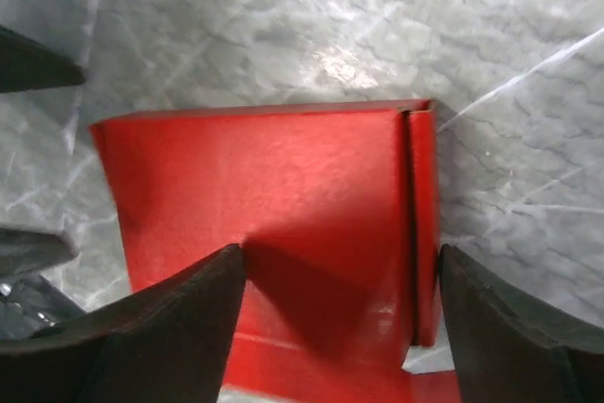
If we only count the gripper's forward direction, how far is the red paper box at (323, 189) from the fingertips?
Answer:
Roughly 6 mm ahead of the tips.
